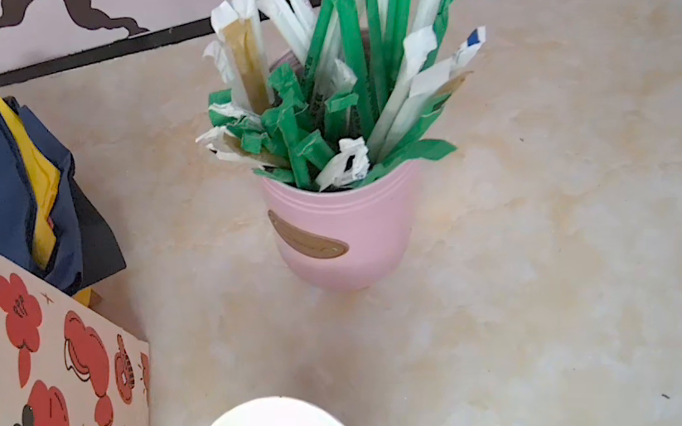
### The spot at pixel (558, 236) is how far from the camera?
472 mm.

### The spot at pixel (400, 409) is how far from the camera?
420 mm.

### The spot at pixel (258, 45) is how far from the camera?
310 mm.

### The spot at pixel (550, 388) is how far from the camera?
427 mm.

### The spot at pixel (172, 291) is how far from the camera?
459 mm.

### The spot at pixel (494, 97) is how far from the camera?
522 mm.

